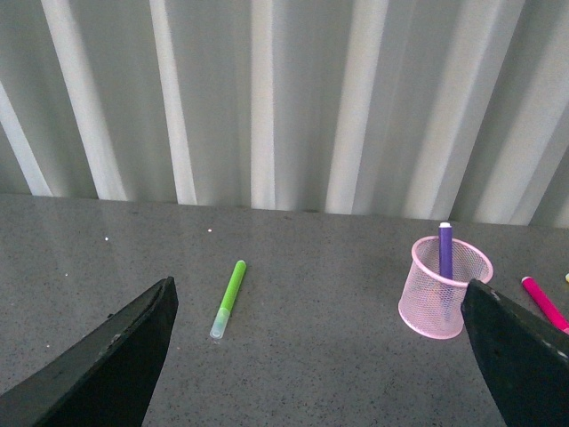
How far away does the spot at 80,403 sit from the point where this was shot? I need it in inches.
Somewhere near 2.4 in.
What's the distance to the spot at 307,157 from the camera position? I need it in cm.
That's 65.6 cm.
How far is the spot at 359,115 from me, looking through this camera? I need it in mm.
Roughly 576 mm.
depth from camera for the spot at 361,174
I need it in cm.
Roughly 64.1 cm from the viewpoint.
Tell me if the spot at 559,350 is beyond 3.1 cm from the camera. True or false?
True.
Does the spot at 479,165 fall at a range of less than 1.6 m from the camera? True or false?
True.
